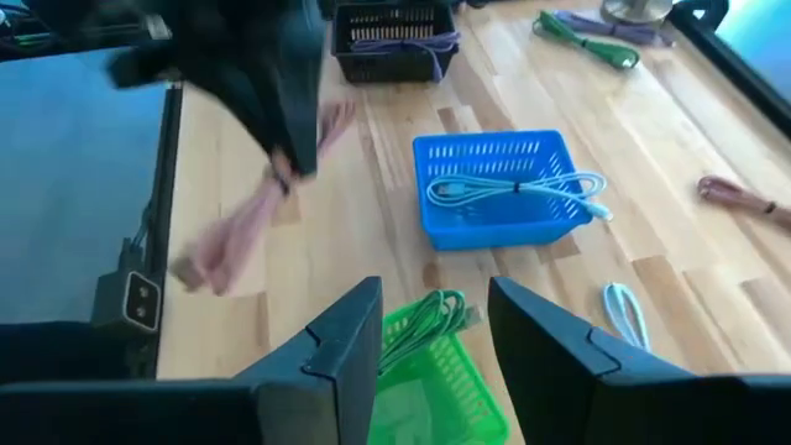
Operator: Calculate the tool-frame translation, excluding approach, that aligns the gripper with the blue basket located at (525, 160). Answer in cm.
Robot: right 12.4; down 3.3
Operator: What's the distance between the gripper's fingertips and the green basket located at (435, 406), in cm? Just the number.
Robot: 25.7
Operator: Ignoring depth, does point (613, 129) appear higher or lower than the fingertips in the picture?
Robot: higher
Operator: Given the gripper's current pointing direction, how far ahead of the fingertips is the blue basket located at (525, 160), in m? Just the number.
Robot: 0.342
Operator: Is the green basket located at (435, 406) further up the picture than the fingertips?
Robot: no
